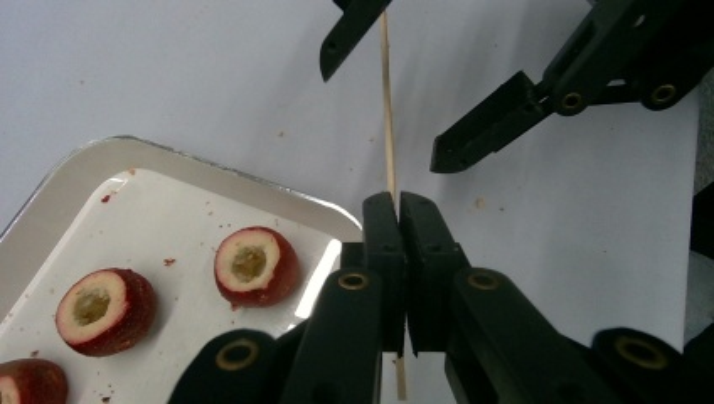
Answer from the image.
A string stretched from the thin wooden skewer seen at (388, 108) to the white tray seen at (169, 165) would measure 105 mm.
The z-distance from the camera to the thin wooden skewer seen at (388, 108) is 178 mm.
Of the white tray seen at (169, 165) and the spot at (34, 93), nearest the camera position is the white tray seen at (169, 165).
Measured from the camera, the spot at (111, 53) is 208 mm away.
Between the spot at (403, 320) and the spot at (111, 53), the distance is 228 mm.
